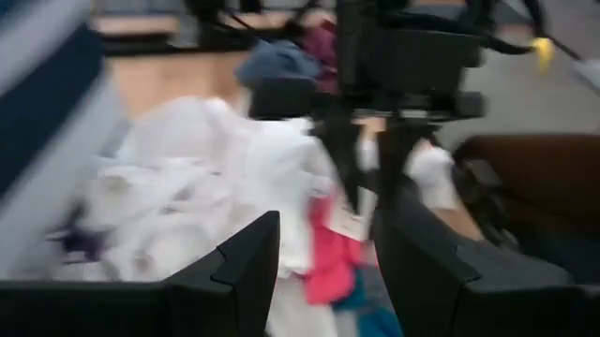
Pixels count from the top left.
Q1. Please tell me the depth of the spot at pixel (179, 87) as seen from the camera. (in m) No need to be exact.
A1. 0.58 m

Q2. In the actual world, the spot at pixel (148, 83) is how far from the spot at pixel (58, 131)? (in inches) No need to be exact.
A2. 14 in

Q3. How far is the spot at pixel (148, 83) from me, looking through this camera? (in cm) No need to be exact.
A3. 59 cm

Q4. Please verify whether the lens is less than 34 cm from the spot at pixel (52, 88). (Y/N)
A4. Y

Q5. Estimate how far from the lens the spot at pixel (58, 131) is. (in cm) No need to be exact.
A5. 26 cm

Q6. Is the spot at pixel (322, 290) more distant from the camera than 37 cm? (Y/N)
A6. N

